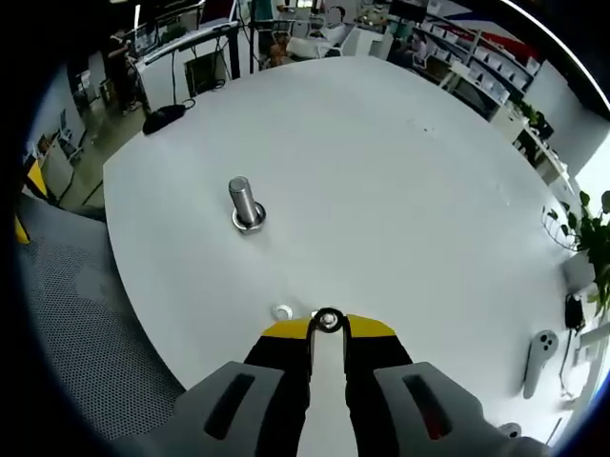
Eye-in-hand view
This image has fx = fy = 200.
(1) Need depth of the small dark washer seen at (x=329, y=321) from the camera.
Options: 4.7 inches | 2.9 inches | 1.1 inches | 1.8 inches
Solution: 4.7 inches
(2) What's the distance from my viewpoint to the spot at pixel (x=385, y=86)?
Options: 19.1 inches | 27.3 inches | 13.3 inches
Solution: 19.1 inches
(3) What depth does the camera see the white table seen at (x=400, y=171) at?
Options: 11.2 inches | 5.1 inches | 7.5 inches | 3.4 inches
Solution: 11.2 inches
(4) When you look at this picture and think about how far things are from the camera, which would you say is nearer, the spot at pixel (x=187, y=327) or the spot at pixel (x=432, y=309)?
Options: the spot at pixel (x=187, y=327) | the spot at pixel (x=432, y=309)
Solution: the spot at pixel (x=187, y=327)
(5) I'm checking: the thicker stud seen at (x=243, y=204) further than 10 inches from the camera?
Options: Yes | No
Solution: No
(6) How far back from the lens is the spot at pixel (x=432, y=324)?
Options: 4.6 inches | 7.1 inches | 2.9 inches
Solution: 7.1 inches
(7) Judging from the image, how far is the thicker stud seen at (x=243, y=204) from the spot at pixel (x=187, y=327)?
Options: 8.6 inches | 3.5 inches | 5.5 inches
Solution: 5.5 inches
